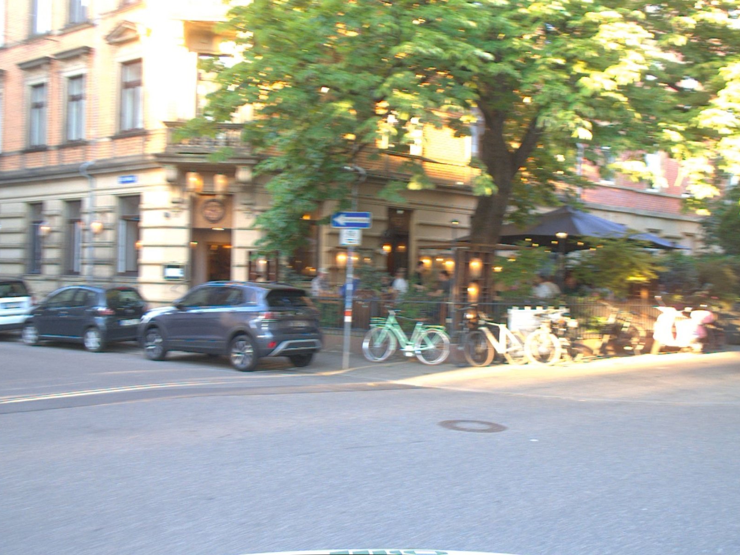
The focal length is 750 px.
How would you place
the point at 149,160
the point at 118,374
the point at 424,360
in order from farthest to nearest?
1. the point at 149,160
2. the point at 424,360
3. the point at 118,374

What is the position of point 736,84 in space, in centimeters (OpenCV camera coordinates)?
(671, -338, 1386)

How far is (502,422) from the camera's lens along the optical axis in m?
8.97

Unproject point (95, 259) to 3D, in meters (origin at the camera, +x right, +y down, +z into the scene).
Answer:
(-8.08, -0.52, 21.78)

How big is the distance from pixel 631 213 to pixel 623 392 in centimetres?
1923

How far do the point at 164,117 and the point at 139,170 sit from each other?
159cm

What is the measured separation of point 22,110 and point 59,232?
4.52 meters

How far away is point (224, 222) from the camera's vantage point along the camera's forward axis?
2044 cm

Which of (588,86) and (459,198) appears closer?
(588,86)

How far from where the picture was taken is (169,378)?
1184cm

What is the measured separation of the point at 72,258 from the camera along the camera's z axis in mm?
23202

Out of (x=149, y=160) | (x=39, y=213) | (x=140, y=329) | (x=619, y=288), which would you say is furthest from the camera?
(x=39, y=213)

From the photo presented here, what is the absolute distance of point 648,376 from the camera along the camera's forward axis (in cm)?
1441

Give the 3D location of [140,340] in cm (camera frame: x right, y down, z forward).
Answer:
(-552, 145, 1783)

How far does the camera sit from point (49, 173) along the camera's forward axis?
919 inches

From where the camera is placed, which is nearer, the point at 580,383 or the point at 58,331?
the point at 580,383

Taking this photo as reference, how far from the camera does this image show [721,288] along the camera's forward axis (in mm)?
21134

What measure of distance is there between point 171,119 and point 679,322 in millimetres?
14183

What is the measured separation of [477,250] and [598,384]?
17.1ft

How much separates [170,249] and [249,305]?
24.1ft

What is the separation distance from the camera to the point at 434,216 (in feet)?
79.2

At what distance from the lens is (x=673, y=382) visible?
13783mm

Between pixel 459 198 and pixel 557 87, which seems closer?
pixel 557 87
